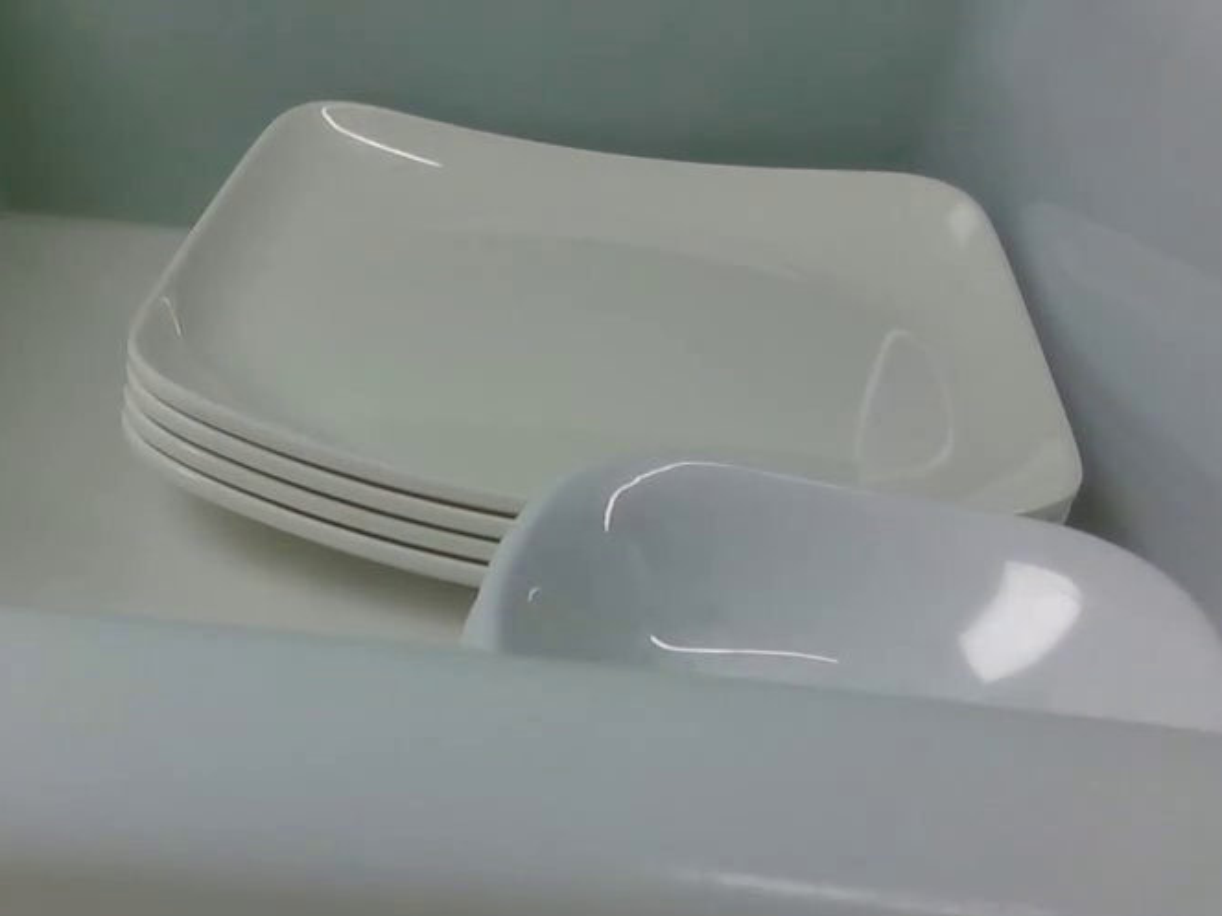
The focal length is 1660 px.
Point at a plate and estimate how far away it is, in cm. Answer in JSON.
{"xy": [467, 310], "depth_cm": 48.2}
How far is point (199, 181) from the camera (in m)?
0.571
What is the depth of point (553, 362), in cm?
46.4
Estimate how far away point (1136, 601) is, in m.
0.294
